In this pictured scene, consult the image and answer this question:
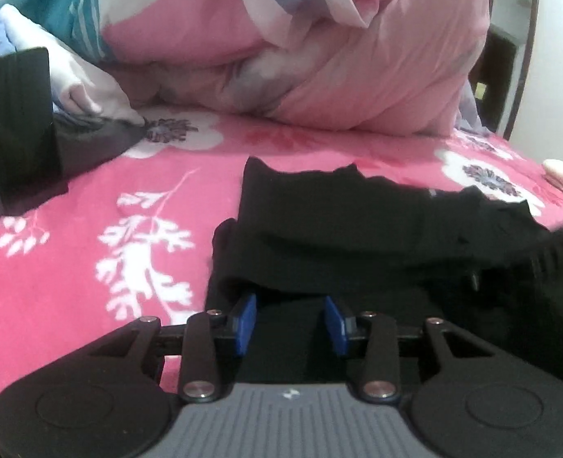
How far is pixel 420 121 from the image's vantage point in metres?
0.551

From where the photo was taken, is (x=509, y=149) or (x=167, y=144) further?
(x=509, y=149)

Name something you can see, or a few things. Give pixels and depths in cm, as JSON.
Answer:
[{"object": "pink floral bedspread", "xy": [82, 194], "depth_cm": 24.3}, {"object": "black garment", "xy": [349, 227], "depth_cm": 23.7}]

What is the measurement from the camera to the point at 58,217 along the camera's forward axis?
20.7 cm

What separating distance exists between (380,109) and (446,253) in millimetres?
339

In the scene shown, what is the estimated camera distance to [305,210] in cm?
25.1

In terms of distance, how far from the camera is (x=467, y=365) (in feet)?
0.206

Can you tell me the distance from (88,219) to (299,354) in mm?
191

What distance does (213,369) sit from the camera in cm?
6.8

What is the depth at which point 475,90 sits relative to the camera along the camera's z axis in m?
2.248

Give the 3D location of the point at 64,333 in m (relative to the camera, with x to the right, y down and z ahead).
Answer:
(-0.116, 0.055, 0.126)

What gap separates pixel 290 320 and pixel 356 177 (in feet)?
0.737

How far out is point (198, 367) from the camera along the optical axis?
6.9 centimetres

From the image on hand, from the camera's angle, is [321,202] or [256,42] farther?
[256,42]

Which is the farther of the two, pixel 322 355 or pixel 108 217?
pixel 108 217

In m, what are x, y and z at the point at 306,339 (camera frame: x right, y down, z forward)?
(0.012, 0.055, 0.146)

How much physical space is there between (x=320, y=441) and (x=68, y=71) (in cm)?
36.4

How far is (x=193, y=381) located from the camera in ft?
0.208
